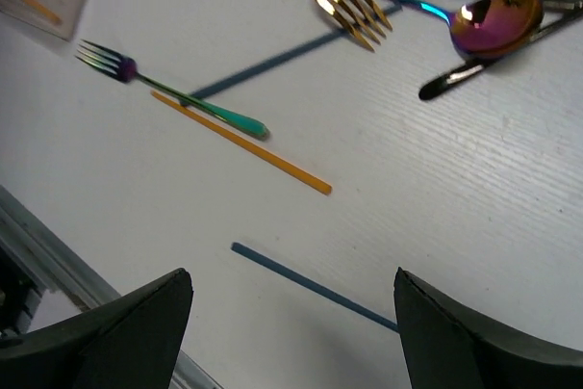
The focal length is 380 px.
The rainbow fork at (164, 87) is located 0.260 metres from the end effector's fingertips.
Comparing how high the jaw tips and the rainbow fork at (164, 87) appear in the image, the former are lower.
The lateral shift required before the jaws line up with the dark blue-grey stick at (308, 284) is 0.006 metres right.
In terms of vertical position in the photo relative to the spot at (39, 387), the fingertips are further up.
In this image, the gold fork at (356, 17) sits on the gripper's right.
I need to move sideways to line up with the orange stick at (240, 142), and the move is 0.048 metres left.
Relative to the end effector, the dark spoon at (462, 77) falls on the right.
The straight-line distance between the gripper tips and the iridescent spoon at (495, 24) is 0.183 metres.
